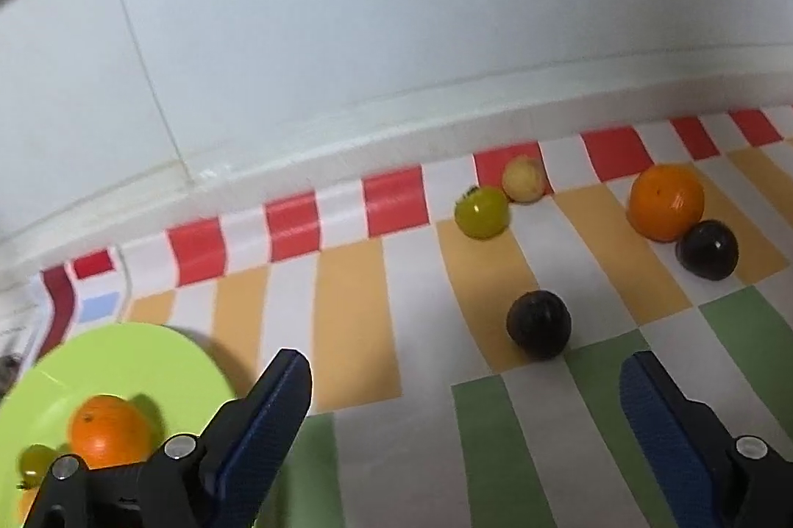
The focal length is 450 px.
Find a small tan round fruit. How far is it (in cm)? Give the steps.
Location: (525, 182)
Opposite edges: (524, 155), (524, 203)
Size in pixels = 203 − 155 = 48 px
Real size ≈ 2.8 cm
Depth = focal length × real size ÷ size in pixels = 450 × 2.8 ÷ 48 = 26.2 cm
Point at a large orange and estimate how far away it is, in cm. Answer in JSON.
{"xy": [668, 191], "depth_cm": 21.2}
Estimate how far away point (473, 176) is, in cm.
28.1
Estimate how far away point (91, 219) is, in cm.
24.4
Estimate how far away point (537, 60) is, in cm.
27.7
